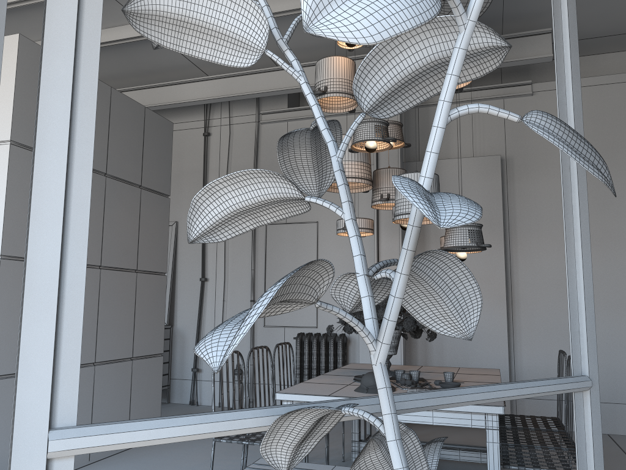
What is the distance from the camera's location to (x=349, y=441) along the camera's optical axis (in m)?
5.22

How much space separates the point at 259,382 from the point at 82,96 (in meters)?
3.74

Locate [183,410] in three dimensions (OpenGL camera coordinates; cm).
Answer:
(-161, -217, -672)

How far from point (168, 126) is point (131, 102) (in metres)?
0.64

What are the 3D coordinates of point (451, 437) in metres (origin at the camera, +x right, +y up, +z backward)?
(1.38, -2.02, -5.40)

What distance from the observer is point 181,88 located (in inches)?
277

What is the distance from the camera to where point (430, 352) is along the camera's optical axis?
6.10 metres

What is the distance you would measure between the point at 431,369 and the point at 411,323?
726 mm

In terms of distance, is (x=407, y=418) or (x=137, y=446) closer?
(x=137, y=446)

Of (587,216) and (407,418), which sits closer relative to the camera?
(587,216)

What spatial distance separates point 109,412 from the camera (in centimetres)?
475

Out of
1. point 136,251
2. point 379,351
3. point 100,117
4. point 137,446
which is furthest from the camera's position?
point 136,251

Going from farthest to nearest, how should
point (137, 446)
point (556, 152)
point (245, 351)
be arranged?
1. point (245, 351)
2. point (556, 152)
3. point (137, 446)

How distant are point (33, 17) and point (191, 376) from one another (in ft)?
15.2

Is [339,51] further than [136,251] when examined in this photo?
Yes

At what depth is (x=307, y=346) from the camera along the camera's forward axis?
6390 millimetres

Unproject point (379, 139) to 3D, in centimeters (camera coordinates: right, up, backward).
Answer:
(46, 65, -374)

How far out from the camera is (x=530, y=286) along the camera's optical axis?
6.02 metres

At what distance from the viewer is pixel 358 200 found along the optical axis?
6.59 meters

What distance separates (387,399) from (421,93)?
256mm

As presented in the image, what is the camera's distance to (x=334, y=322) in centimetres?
666

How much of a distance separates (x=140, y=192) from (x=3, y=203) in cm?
158

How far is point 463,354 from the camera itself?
599 cm
